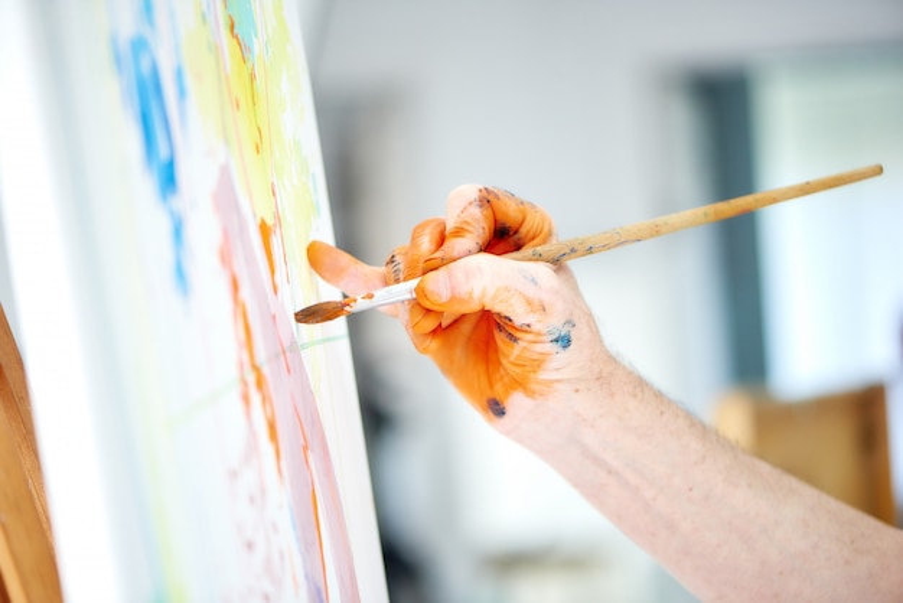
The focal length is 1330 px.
distance camera the paintbrush near (602, 238) 61.5 centimetres
Which is the closer of the two, the spot at pixel (77, 346) or the spot at pixel (434, 342)? The spot at pixel (77, 346)
From the camera, how far is the spot at pixel (91, 388)? 42.8 centimetres
How far is the spot at pixel (91, 388) to the paintbrush near (602, 238)? 26.9 centimetres
how far between the spot at pixel (603, 393) and the spot at pixel (434, 342) 8.8 centimetres
